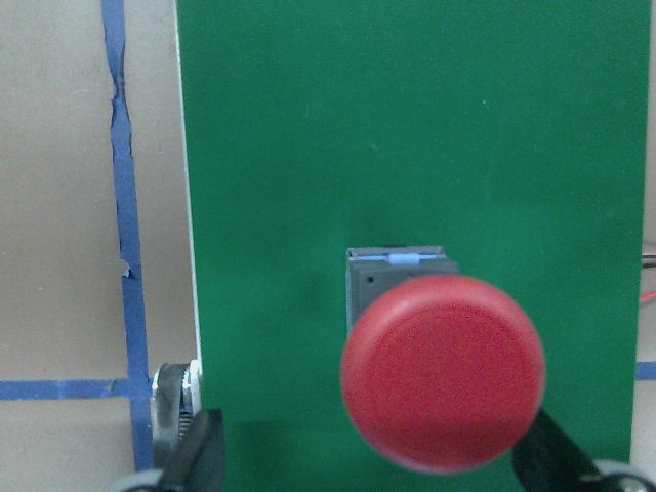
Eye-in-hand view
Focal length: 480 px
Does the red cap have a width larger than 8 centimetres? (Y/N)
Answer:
N
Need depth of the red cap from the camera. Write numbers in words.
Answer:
Ten centimetres
